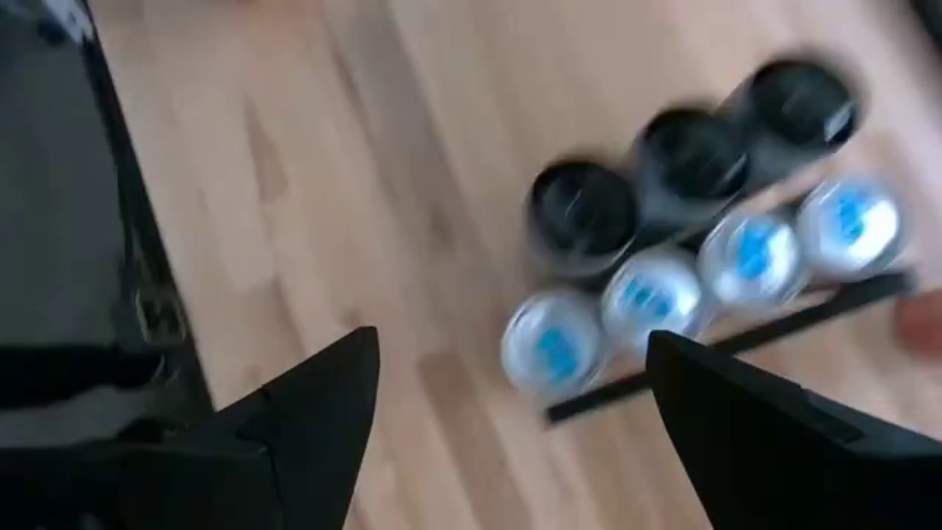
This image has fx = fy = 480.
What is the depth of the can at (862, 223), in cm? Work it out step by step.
Actual size: about 5.4 cm
Endpoints: (802, 243), (903, 210)
Size in pixels = sqrt((903 - 802)^2 + (243 - 210)^2) = 106 px
Distance = focal length * actual size / size in pixels = 480 * 5.4 / 106 = 24.5 cm
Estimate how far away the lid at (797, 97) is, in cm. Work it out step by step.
Actual size: about 5.3 cm
Endpoints: (762, 67), (848, 139)
Size in pixels = sqrt((848 - 762)^2 + (139 - 67)^2) = 112 px
Distance = focal length * actual size / size in pixels = 480 * 5.3 / 112 = 22.7 cm
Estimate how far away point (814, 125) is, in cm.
22.9
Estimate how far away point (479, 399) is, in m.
0.41
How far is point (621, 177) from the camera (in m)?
0.23
